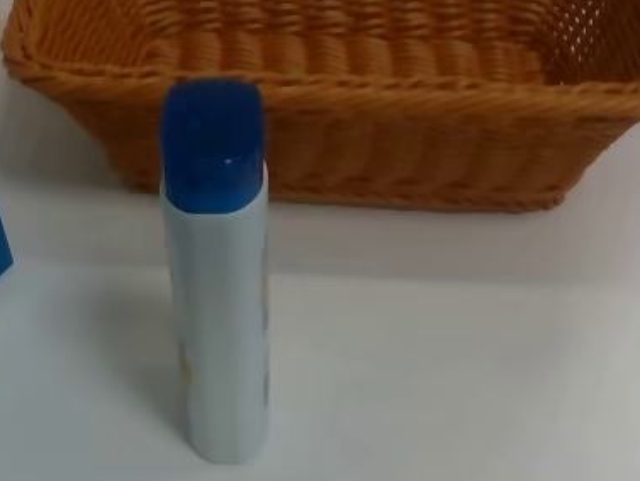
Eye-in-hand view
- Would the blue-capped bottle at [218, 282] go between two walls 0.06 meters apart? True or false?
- true
